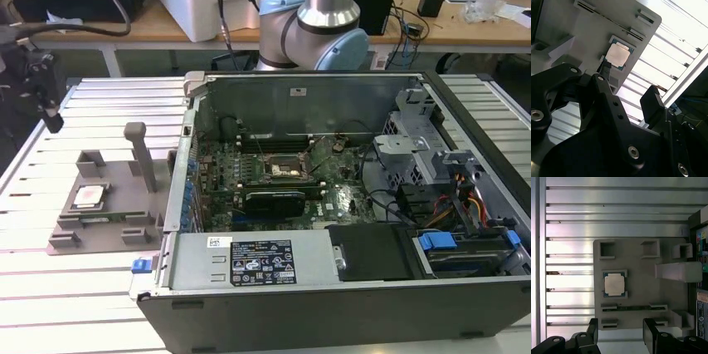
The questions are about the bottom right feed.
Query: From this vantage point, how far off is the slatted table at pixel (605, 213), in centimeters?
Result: Approx. 34.3 cm.
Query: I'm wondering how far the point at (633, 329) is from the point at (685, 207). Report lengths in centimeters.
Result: Approx. 31.4 cm.
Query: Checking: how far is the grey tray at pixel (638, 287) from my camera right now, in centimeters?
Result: Approx. 33.8 cm.
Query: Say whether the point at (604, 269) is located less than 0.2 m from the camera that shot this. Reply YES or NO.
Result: NO.
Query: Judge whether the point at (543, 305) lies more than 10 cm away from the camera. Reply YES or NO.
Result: YES.
